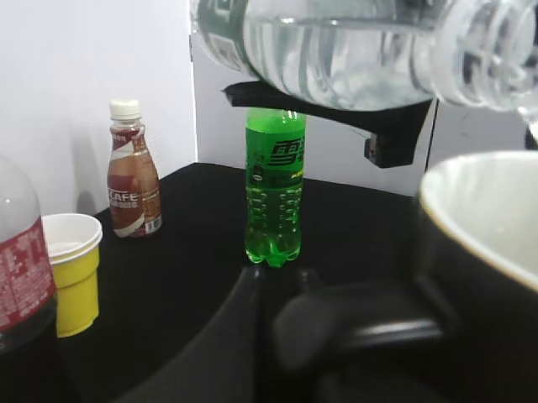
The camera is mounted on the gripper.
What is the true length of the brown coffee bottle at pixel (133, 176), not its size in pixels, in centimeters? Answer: I make the brown coffee bottle at pixel (133, 176) about 16.0 cm.
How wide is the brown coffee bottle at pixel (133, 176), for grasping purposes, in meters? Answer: Approximately 0.053 m.
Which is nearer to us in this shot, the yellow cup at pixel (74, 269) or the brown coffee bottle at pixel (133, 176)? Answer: The closer one is the yellow cup.
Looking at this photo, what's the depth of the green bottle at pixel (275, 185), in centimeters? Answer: The camera is 41.9 cm from the green bottle at pixel (275, 185).
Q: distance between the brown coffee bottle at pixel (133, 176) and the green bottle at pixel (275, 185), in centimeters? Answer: They're about 17.5 cm apart.
